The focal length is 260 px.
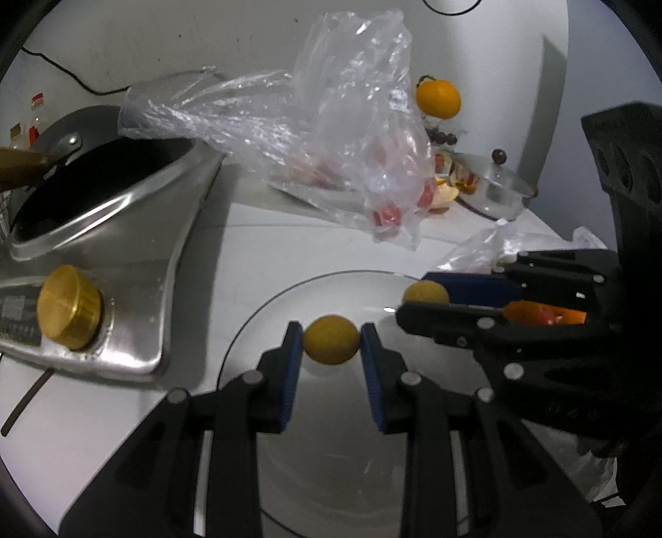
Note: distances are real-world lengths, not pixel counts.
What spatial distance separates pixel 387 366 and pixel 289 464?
0.08 metres

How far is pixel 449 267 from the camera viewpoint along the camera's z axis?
0.20 meters

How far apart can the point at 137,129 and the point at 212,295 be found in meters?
0.21

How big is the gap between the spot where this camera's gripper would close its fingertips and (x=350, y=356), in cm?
2.2

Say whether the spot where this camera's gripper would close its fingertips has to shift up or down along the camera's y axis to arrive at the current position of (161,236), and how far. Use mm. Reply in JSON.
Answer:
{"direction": "up", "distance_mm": 53}

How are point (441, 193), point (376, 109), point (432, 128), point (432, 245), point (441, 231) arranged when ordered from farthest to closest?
point (432, 128) > point (441, 193) > point (441, 231) > point (432, 245) > point (376, 109)

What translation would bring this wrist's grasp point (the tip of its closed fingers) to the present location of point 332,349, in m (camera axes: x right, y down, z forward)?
(0.002, 0.001, -0.023)

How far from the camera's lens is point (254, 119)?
0.846 ft

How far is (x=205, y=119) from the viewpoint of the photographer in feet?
0.72

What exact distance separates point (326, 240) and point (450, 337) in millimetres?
185

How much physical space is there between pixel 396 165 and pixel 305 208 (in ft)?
0.40

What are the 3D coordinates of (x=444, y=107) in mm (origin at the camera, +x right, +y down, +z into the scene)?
(225, -310, 381)

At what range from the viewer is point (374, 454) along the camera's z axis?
0.11 metres

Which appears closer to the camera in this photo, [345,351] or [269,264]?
[345,351]

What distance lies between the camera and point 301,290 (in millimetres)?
168

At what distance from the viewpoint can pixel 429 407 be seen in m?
0.06

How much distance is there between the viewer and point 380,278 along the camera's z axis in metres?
0.18

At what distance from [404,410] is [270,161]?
0.26m

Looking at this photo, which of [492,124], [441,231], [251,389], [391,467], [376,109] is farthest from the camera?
[492,124]

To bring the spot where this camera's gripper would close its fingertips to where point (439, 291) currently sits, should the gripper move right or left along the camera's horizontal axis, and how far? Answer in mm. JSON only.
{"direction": "right", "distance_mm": 59}

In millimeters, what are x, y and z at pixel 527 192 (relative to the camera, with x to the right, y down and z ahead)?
(341, -128, 321)

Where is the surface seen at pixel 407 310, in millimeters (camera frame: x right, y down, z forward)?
(39, 21, 119)

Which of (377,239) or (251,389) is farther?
(377,239)

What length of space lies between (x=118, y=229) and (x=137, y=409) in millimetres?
122

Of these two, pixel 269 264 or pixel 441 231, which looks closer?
pixel 269 264

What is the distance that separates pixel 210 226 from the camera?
266mm

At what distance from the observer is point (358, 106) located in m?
0.21
